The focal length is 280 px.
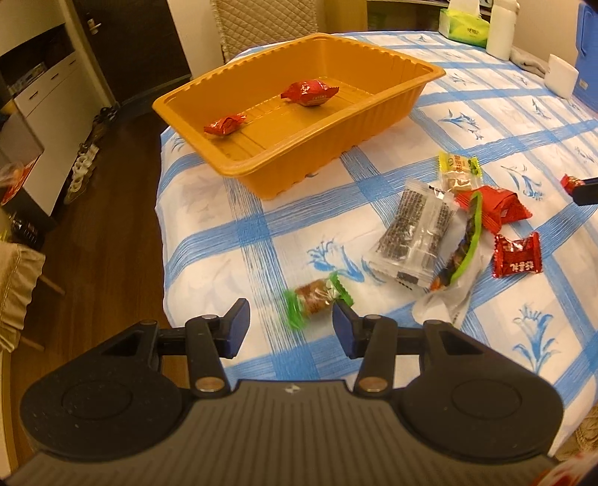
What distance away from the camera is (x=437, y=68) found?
9.48 inches

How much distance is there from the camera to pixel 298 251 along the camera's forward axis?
207 mm

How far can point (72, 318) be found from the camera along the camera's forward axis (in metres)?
1.01

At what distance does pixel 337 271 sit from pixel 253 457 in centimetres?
16.0

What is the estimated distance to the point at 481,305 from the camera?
16.0cm

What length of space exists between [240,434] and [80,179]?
2.21 meters

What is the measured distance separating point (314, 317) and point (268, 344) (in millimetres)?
35

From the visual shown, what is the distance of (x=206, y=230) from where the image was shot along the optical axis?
0.759 ft

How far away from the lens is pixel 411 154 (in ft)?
0.83

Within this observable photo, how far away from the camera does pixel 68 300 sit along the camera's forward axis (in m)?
1.08

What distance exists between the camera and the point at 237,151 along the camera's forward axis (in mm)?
287

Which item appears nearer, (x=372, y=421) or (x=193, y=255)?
(x=372, y=421)

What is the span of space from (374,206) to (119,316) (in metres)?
1.19

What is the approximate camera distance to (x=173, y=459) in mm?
35

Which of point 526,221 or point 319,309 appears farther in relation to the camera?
point 526,221

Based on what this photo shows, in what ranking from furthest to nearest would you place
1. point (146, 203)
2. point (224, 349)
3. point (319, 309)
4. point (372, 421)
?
point (146, 203)
point (319, 309)
point (224, 349)
point (372, 421)

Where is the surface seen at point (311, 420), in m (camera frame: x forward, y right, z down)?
(0.049, 0.004, 0.038)

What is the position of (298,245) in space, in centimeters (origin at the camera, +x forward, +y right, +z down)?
(21.0, 0.5, 0.7)

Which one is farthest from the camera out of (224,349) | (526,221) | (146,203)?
(146,203)

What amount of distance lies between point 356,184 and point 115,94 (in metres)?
3.29

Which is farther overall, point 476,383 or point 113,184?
point 113,184

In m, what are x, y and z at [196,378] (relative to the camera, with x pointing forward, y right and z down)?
(0.062, -0.024, 0.036)

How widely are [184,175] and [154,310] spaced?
92.9 cm
